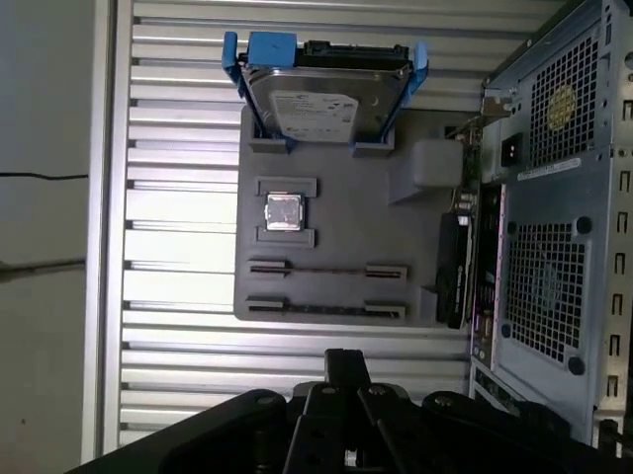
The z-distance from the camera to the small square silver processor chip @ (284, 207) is 14.1 in.
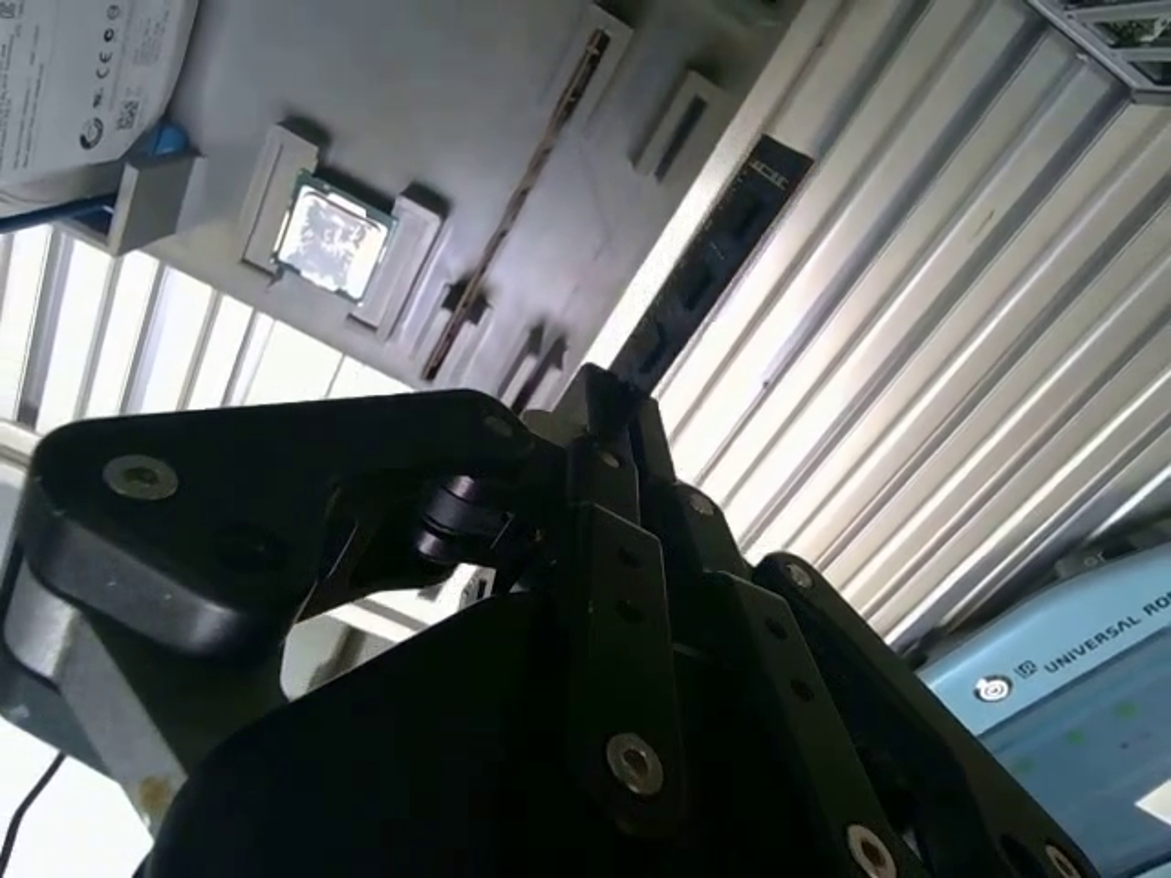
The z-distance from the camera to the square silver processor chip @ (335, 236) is 10.2 in.
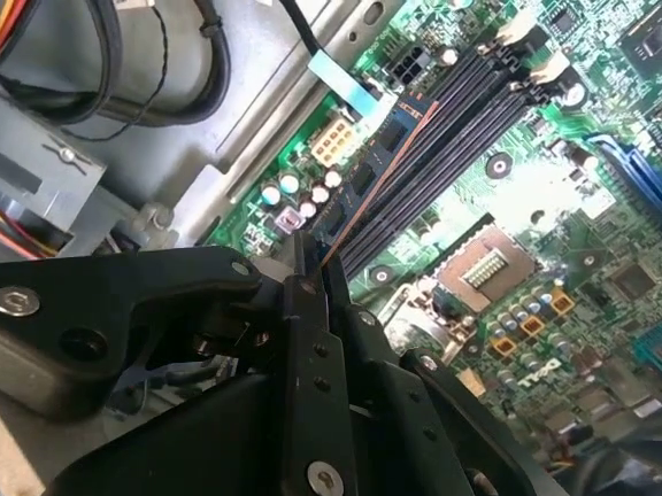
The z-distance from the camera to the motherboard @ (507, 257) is 8.9 in.
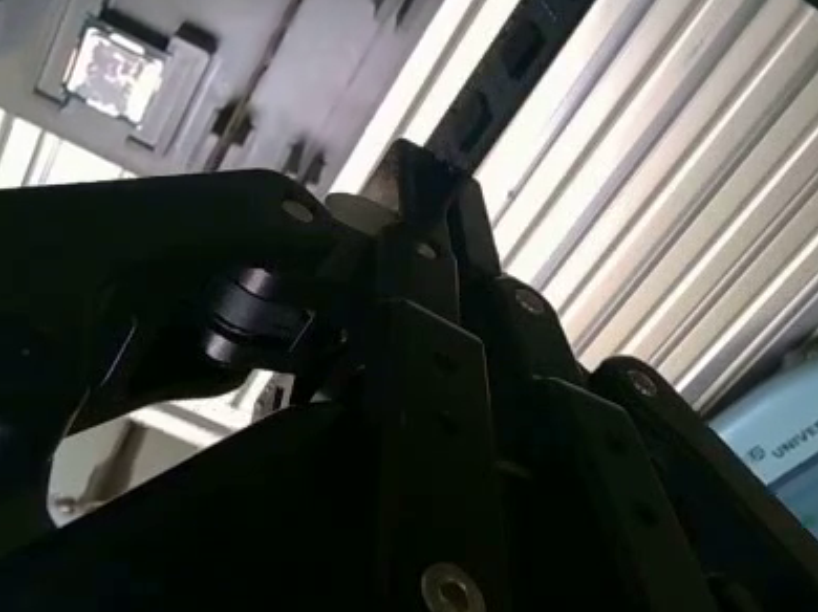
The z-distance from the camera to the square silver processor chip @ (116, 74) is 13.4 in.
